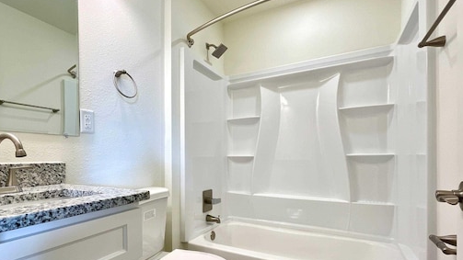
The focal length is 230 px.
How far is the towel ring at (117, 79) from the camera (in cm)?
141.4
